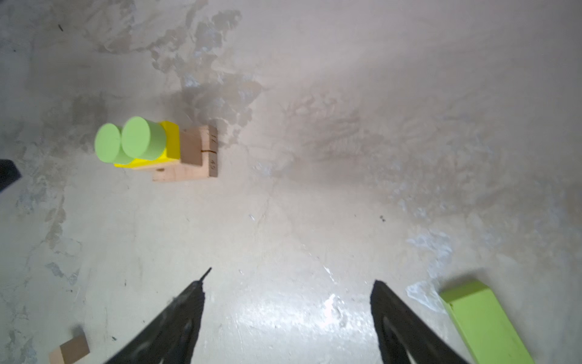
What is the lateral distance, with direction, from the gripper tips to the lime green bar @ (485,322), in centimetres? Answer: Best guess: 13.8 centimetres to the right.
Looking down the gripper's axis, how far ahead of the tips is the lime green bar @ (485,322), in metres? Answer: Something like 0.021 metres.
